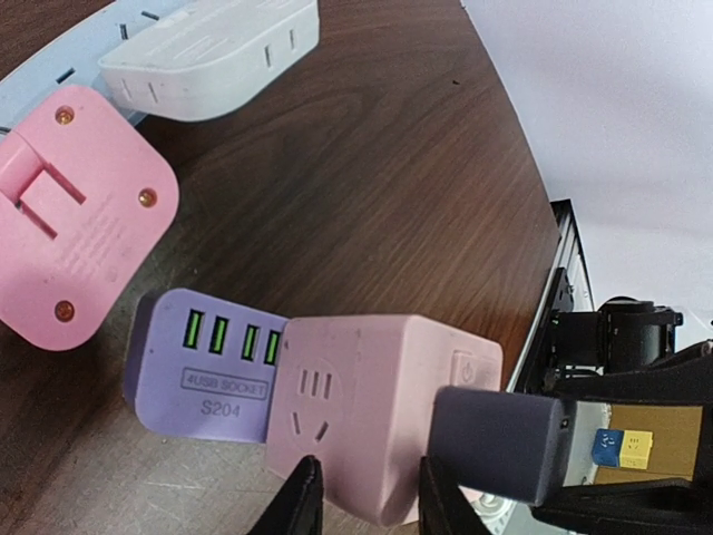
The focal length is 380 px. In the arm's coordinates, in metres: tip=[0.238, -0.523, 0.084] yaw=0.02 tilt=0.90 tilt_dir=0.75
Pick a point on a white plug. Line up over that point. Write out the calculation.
White plug: pixel (196, 66)
Going straight down, the gripper lands at: (370, 473)
Gap right in the picture ≈ -0.053 m
Gap up in the picture ≈ 0.100 m
Picture right, in the arm's axes = (cos(yaw), sin(yaw)) = (cos(0.02), sin(0.02)) = (1.000, 0.020)
Picture up, in the arm's axes = (-sin(yaw), cos(yaw)) = (-0.020, 1.000)
Move = gap right × picture right + gap up × picture up = -0.053 × (1.000, 0.020) + 0.100 × (-0.020, 1.000) = (-0.055, 0.099) m
Target = tip + move = (0.238, -0.523) + (-0.055, 0.099) = (0.183, -0.424) m
Distance to move = √((-0.055)² + 0.099²) = 0.113 m
Lined up already (within 0.02 m)? 0.113 ≥ 0.02, so no
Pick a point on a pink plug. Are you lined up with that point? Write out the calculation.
Pink plug: pixel (90, 194)
Going straight down, the gripper lands at: (370, 473)
Gap right in the picture ≈ -0.071 m
Gap up in the picture ≈ 0.072 m
Picture right, in the arm's axes = (cos(yaw), sin(yaw)) = (cos(0.02), sin(0.02)) = (1.000, 0.020)
Picture up, in the arm's axes = (-sin(yaw), cos(yaw)) = (-0.020, 1.000)
Move = gap right × picture right + gap up × picture up = -0.071 × (1.000, 0.020) + 0.072 × (-0.020, 1.000) = (-0.072, 0.071) m
Target = tip + move = (0.238, -0.523) + (-0.072, 0.071) = (0.166, -0.452) m
Distance to move = √((-0.072)² + 0.071²) = 0.101 m
Lined up (within 0.02 m)? 0.101 ≥ 0.02, so no
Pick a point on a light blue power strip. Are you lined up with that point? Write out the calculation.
Light blue power strip: pixel (123, 16)
Going straight down, the gripper lands at: (370, 473)
Gap right in the picture ≈ -0.079 m
Gap up in the picture ≈ 0.148 m
Picture right, in the arm's axes = (cos(yaw), sin(yaw)) = (cos(0.02), sin(0.02)) = (1.000, 0.020)
Picture up, in the arm's axes = (-sin(yaw), cos(yaw)) = (-0.020, 1.000)
Move = gap right × picture right + gap up × picture up = -0.079 × (1.000, 0.020) + 0.148 × (-0.020, 1.000) = (-0.082, 0.146) m
Target = tip + move = (0.238, -0.523) + (-0.082, 0.146) = (0.156, -0.377) m
Distance to move = √((-0.082)² + 0.146²) = 0.167 m
Lined up (within 0.02 m)? 0.167 ≥ 0.02, so no
